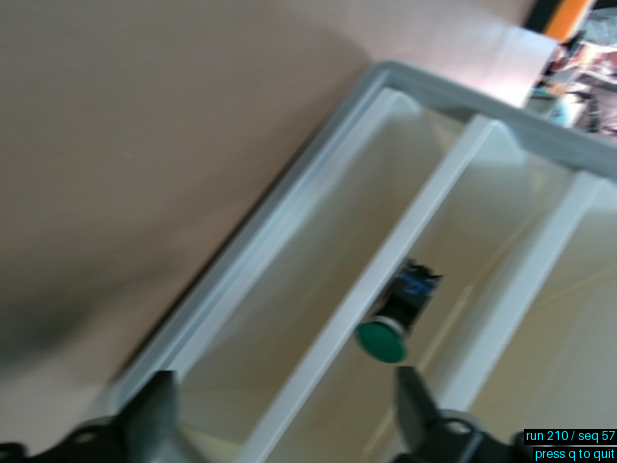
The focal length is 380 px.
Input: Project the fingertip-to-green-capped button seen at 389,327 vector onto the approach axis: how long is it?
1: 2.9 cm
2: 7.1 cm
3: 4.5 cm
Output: 2: 7.1 cm
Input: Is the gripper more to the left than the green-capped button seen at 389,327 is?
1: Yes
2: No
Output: 1: Yes
